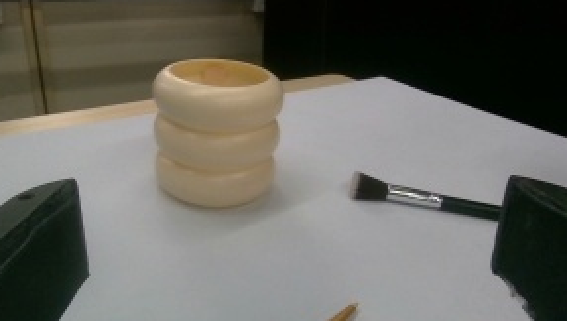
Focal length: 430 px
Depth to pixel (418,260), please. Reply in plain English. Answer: From the viewpoint of this photo, pixel (418,260) is 311 millimetres away.
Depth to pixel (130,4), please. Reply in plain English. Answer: From the viewpoint of this photo, pixel (130,4) is 1499 millimetres away.
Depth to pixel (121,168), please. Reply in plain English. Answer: From the viewpoint of this photo, pixel (121,168) is 376 millimetres away.
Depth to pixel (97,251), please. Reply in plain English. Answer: From the viewpoint of this photo, pixel (97,251) is 275 millimetres away.
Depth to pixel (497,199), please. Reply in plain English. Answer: From the viewpoint of this photo, pixel (497,199) is 405 millimetres away.
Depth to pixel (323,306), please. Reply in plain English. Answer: From the viewpoint of this photo, pixel (323,306) is 258 millimetres away.
